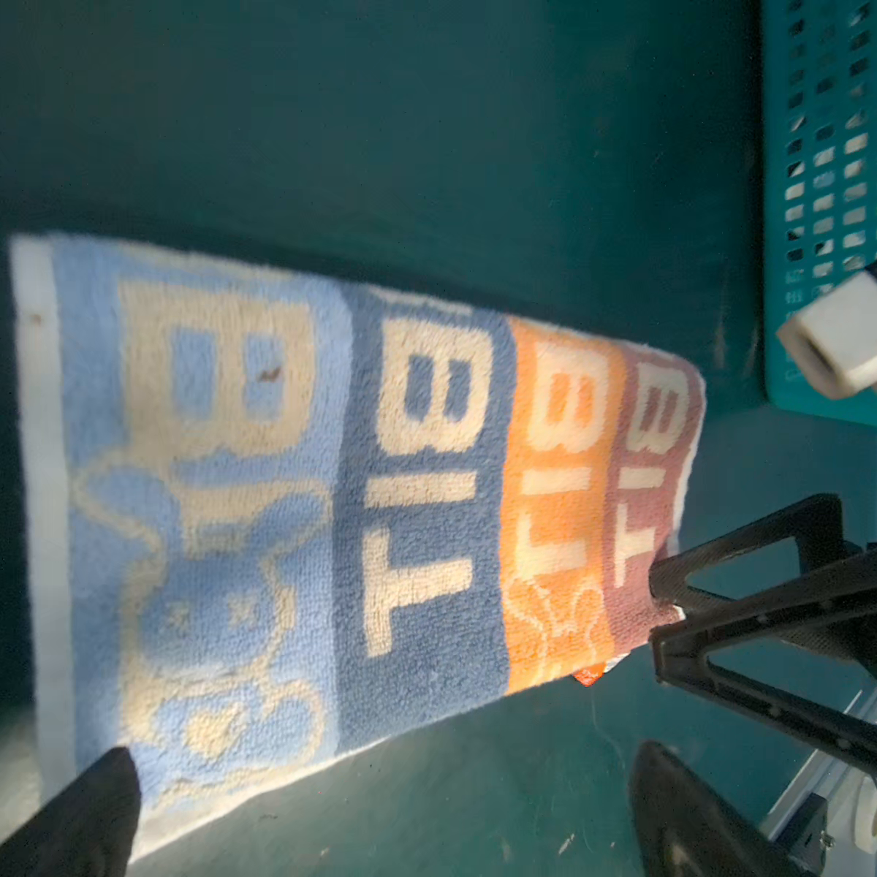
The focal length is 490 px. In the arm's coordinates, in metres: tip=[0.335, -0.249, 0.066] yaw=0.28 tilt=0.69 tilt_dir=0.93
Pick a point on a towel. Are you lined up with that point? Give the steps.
Towel: at (355, 488)
Going straight down, the gripper lands at: (287, 647)
Error right in the picture: about 0.021 m
Error up in the picture: about 0.039 m
Picture right, in the arm's axes = (cos(yaw), sin(yaw)) = (cos(0.28), sin(0.28)) = (0.961, 0.276)
Picture up, in the arm's axes = (-sin(yaw), cos(yaw)) = (-0.276, 0.961)
Move = error right * picture right + error up * picture up = 0.021 * (0.961, 0.276) + 0.039 * (-0.276, 0.961) = (0.009, 0.043) m
New position = tip + move = (0.335, -0.249) + (0.009, 0.043) = (0.344, -0.206) m
Distance to move = sqrt(0.009^2 + 0.043^2) = 0.044 m
Lined up (within 0.02 m)? 0.044 >= 0.02, so no
